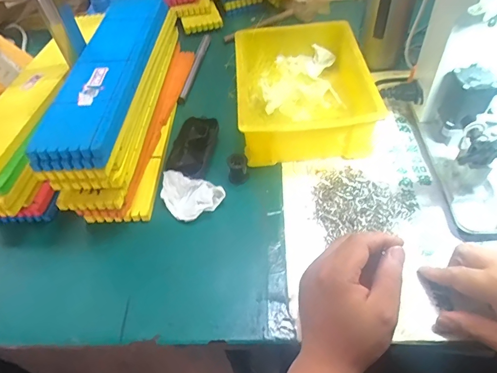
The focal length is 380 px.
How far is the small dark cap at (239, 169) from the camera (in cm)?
48.5
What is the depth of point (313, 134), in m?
0.512
